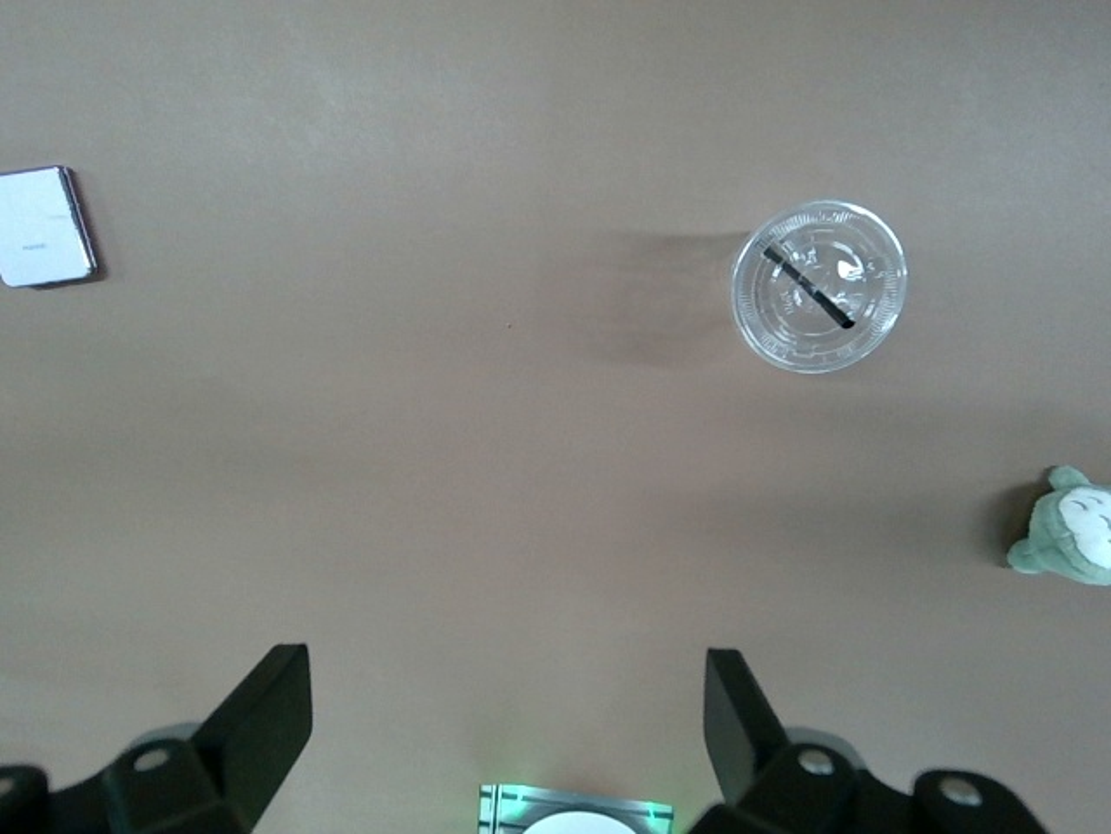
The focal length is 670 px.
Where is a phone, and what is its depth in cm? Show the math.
Position in the image: (44, 226)
Edges: (38, 169), (50, 285)
Size in pixels = sqrt((50 - 38)^2 + (285 - 169)^2) = 117 px
Actual size: about 8.9 cm
Depth = focal length * actual size / size in pixels = 670 * 8.9 / 117 = 51.0 cm
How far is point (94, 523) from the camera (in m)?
0.624
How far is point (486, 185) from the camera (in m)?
0.515
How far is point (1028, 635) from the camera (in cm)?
59.2
